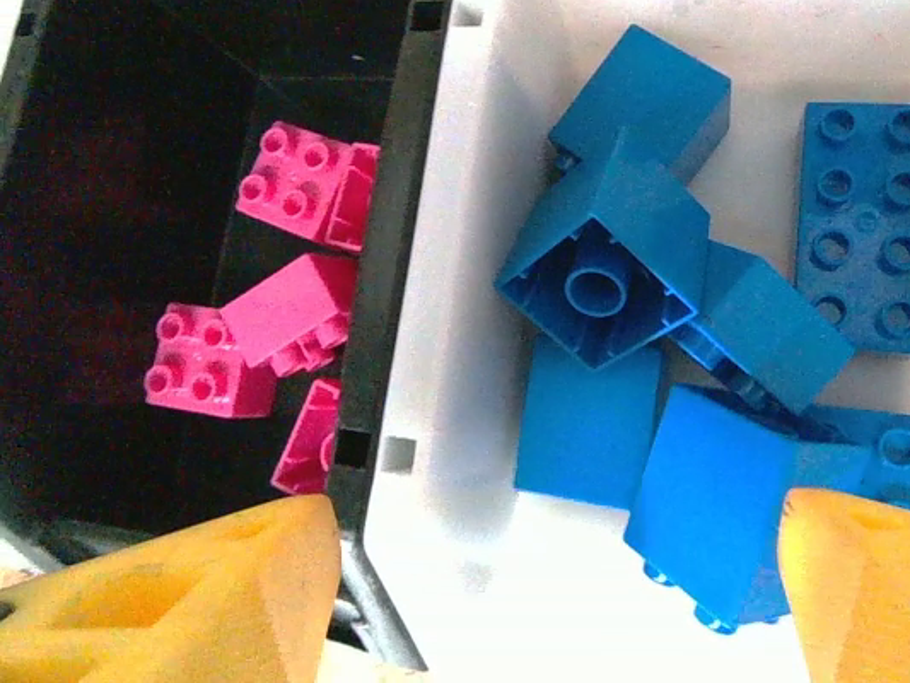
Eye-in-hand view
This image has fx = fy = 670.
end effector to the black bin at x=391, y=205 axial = 5.7 centimetres
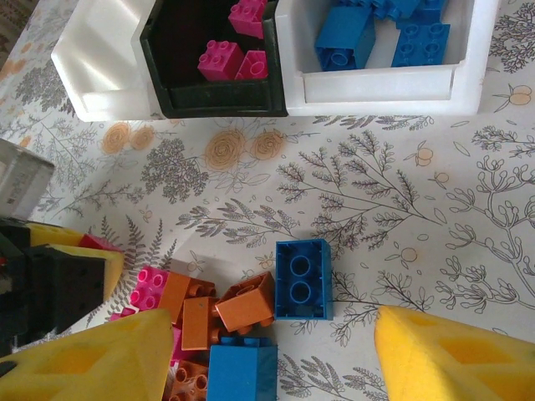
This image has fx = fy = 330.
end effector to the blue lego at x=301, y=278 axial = 9.4 centimetres
